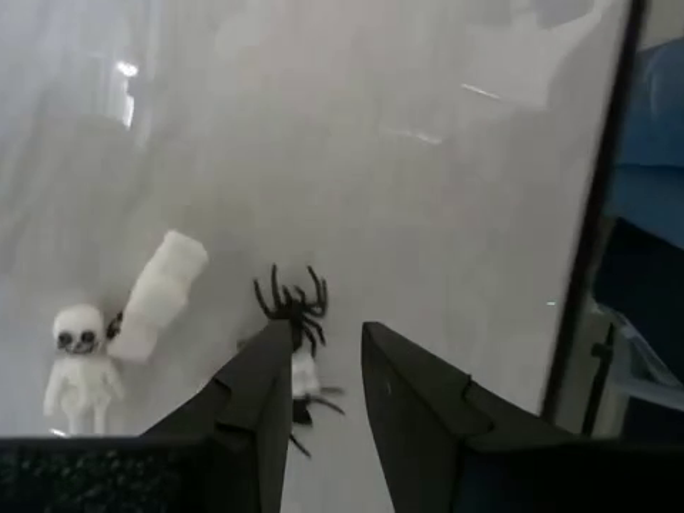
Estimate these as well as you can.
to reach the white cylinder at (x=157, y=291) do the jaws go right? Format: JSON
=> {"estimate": false}
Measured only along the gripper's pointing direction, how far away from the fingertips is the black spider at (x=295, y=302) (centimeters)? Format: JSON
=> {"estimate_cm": 3.2}
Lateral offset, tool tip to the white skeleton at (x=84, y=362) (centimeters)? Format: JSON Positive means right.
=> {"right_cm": -5.9}
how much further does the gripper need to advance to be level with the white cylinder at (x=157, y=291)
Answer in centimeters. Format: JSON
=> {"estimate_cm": 0.9}
